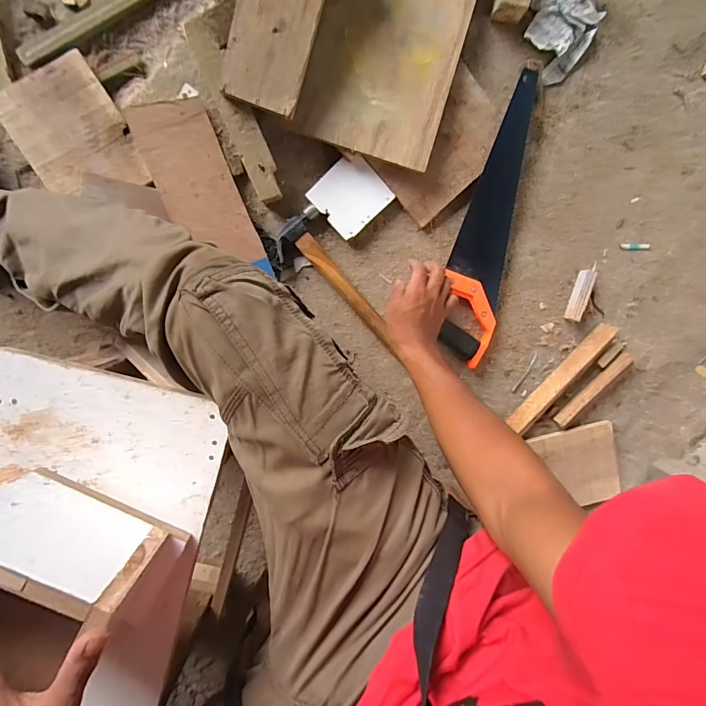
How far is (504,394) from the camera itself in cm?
69.4

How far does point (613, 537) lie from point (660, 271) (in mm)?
624

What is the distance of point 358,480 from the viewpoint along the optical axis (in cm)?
35.0

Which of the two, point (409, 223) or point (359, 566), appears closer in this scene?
point (359, 566)

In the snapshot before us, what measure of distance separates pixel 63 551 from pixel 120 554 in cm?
4.2

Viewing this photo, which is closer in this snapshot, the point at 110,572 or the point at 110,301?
the point at 110,572

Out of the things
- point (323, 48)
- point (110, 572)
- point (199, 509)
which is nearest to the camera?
point (110, 572)

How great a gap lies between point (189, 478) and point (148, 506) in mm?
49

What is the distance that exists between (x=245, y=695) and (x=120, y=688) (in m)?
0.137

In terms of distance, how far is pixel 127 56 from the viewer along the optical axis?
1.948 ft

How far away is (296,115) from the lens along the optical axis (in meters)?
0.558

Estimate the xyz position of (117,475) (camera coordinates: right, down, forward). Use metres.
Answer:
(-0.231, 0.120, 0.390)

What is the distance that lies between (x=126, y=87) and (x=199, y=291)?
486mm

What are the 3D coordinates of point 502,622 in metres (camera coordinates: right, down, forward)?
(0.127, 0.229, 0.339)

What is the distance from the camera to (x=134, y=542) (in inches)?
13.99

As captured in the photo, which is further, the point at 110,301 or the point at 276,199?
the point at 276,199

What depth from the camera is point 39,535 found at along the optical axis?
315mm

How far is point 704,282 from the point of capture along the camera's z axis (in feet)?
2.285

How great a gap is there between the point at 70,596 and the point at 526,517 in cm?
34.1

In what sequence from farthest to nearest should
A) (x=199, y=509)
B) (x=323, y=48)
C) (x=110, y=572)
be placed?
(x=323, y=48)
(x=199, y=509)
(x=110, y=572)

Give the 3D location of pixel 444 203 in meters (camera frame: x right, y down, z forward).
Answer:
(0.143, -0.234, 0.627)

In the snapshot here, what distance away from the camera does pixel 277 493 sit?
13.63 inches

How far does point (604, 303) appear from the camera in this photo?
0.686 m
